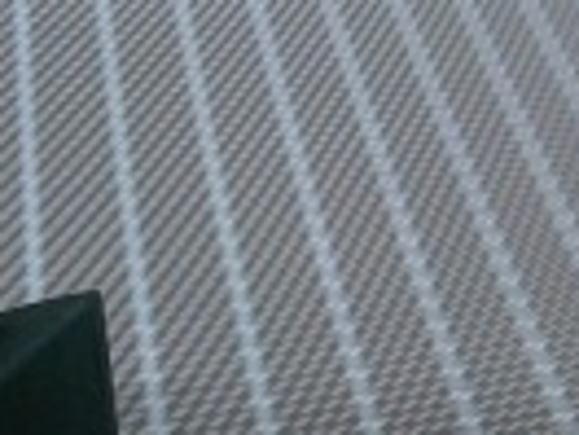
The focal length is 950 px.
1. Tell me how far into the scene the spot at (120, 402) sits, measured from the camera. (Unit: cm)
12.5
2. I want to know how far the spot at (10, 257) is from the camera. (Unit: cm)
14.1
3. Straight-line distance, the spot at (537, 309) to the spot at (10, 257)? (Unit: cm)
7.4
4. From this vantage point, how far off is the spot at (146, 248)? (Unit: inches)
5.6
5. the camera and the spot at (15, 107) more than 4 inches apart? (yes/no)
Yes.
